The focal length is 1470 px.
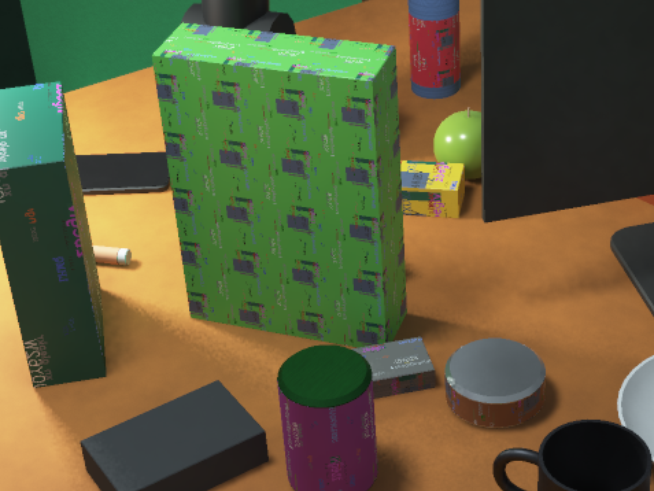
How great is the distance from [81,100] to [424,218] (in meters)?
0.487

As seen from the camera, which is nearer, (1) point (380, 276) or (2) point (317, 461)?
(2) point (317, 461)

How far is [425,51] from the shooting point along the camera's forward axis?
5.471ft

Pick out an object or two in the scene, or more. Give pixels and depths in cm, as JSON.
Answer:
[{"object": "can", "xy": [495, 383], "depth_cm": 123.5}, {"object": "bottle", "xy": [433, 29], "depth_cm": 164.9}, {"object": "box", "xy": [285, 181], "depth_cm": 125.9}]

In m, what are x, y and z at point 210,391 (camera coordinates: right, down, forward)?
(-0.099, 0.124, 1.250)

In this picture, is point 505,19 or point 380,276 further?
point 380,276

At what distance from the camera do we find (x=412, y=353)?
1295mm

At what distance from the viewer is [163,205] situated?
155.5cm

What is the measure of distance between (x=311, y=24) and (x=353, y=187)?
2.242ft

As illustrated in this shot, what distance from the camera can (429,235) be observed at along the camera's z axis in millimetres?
1478

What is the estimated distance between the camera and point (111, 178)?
158.9 cm

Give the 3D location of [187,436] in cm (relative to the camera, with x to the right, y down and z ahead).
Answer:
(-11.4, 15.6, 120.5)

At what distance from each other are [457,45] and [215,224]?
1.594 feet

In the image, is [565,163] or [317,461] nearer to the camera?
[317,461]

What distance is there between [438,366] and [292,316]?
141 mm

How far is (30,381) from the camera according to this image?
1.330 metres

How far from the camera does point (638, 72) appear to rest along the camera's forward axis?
124.7 centimetres

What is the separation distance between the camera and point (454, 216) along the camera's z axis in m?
1.497
